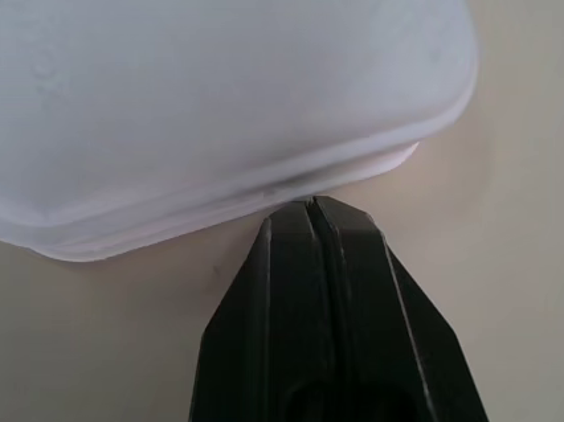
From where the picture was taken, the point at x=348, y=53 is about 0.089 meters away.
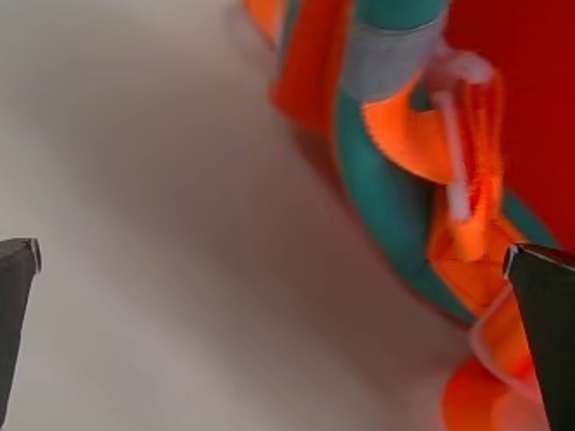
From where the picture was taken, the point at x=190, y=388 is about 0.183 meters away.
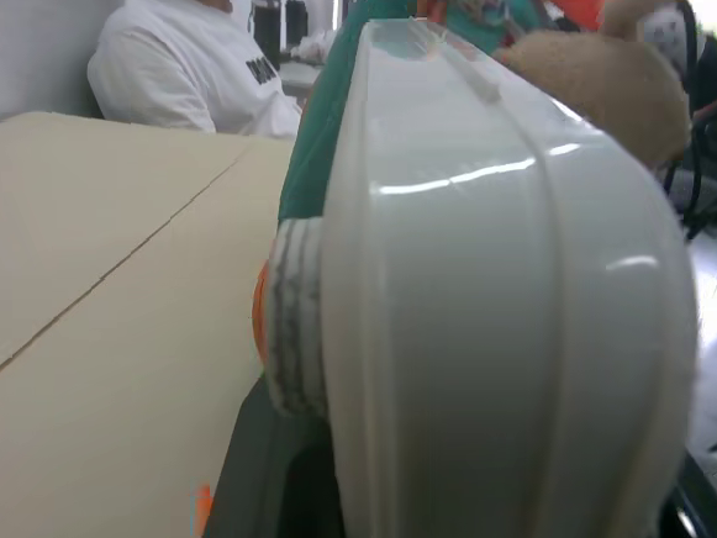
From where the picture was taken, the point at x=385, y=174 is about 0.064 meters away.
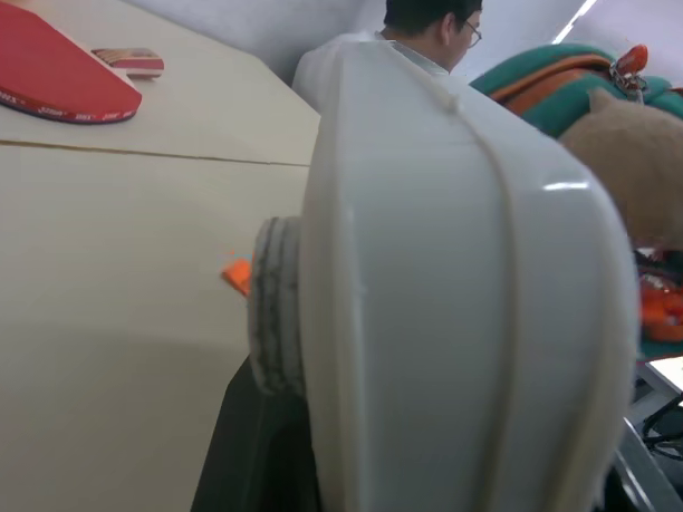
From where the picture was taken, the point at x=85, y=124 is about 0.312 meters away.
